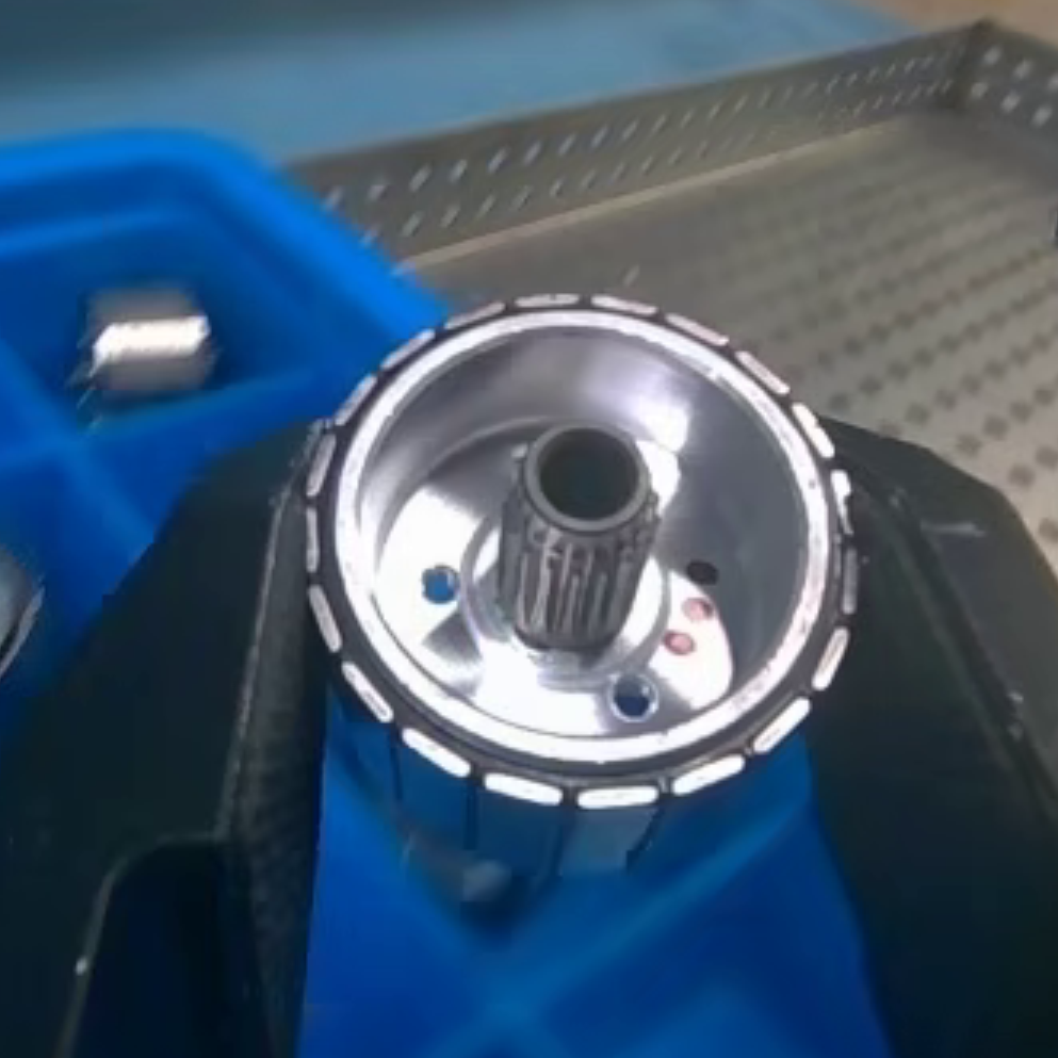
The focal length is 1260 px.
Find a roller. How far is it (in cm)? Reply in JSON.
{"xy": [576, 589], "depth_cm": 8.0}
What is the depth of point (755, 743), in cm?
7.6
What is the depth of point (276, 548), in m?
0.08
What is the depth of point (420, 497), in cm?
9.2
